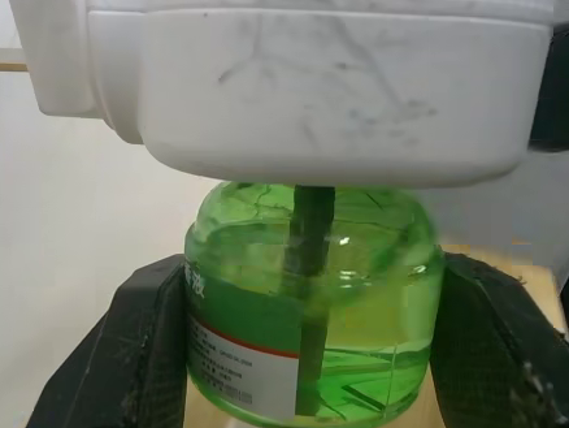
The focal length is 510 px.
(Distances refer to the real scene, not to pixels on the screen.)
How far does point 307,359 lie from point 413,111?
0.120 feet

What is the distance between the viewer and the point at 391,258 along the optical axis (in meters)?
0.07

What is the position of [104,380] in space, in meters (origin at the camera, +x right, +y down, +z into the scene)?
(-0.022, 0.020, 0.060)

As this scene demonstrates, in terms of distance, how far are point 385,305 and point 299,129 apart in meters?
0.03

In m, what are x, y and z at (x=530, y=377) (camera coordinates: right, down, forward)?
(0.029, 0.019, 0.061)

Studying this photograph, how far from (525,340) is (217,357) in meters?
0.04

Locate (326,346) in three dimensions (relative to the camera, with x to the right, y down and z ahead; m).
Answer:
(0.006, 0.018, 0.071)

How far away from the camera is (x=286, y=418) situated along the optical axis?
2.93 inches

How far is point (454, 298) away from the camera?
0.08 meters

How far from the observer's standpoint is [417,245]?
7.5 cm

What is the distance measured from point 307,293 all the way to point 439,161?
0.03 metres

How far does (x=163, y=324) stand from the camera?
7.2cm

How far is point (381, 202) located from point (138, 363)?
0.04 m

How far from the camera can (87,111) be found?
0.07 metres

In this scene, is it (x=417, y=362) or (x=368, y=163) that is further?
(x=417, y=362)

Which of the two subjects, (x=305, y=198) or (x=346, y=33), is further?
(x=305, y=198)

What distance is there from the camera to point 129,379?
6.1 centimetres

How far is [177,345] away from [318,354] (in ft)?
0.08

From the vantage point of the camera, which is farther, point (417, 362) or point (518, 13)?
point (417, 362)

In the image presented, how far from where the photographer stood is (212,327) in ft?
0.25

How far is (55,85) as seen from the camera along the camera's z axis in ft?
0.22
